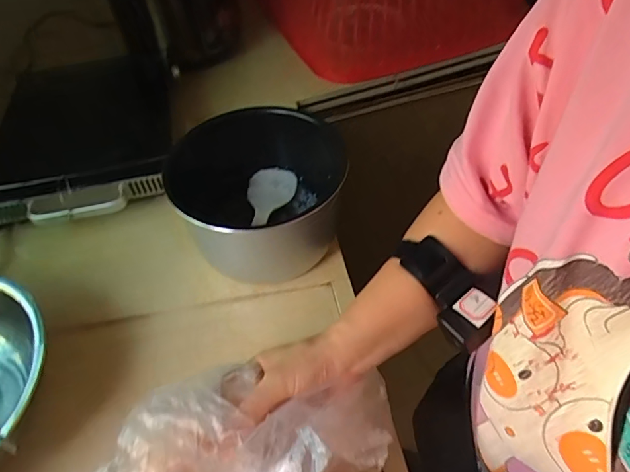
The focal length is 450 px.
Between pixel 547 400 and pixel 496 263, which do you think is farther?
pixel 496 263

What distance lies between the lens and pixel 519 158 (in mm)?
328

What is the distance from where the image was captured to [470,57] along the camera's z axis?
35.39 inches

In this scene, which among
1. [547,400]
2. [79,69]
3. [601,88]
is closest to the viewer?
[601,88]

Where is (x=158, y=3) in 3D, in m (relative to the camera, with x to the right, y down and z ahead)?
(-0.295, -0.437, 0.828)

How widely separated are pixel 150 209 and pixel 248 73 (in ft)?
1.414

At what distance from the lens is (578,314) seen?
10.87 inches

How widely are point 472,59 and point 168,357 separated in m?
0.784

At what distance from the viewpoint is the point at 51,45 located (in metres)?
1.004

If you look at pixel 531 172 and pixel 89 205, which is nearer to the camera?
pixel 531 172

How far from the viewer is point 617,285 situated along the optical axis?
0.244 meters

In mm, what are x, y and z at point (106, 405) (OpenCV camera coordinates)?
(-232, 188, 483)

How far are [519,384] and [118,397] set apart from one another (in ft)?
1.330

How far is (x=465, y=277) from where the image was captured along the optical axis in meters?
0.372

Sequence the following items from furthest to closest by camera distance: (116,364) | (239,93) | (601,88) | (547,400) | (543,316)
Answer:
(239,93)
(116,364)
(547,400)
(543,316)
(601,88)

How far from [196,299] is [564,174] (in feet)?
1.398

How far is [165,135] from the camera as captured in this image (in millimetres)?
892

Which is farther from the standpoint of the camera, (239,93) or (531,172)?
(239,93)

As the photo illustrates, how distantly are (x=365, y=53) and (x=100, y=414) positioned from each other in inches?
28.42

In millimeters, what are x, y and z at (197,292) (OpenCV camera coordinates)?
(-150, 72, 562)

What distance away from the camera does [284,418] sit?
0.331 metres

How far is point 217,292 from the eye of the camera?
0.560 m

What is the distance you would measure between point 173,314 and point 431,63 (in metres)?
0.678
